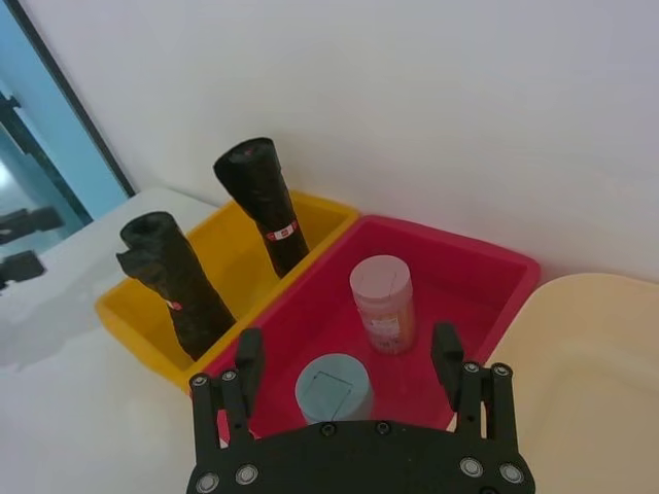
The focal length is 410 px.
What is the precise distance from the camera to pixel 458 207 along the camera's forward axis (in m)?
0.353

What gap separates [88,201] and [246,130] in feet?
4.468

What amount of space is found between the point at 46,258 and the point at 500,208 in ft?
2.098

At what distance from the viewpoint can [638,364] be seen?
29.8 cm

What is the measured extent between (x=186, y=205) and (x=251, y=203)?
32.6 centimetres

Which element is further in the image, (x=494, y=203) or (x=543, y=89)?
(x=494, y=203)

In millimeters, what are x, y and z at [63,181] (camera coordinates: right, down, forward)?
(-1058, -259, 1585)

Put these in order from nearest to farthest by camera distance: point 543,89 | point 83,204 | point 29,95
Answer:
point 543,89 → point 29,95 → point 83,204

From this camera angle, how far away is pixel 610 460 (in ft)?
0.875

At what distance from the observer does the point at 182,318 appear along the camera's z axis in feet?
1.167

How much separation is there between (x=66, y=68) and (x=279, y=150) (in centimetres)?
52.4

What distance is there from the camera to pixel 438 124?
1.037 feet

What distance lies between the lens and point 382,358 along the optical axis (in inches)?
14.26

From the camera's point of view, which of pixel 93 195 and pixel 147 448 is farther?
pixel 93 195

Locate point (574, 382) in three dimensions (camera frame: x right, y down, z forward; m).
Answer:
(0.186, 0.104, 0.307)

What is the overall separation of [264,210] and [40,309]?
1.200 ft

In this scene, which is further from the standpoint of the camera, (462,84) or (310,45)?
(310,45)

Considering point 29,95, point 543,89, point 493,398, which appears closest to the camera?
point 493,398

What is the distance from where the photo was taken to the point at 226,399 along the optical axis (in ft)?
0.456

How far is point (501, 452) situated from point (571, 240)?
0.249 metres

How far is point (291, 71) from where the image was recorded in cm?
38.0

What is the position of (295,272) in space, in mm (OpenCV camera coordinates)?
(-33, 23, 376)

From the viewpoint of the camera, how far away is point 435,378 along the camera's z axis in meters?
0.338
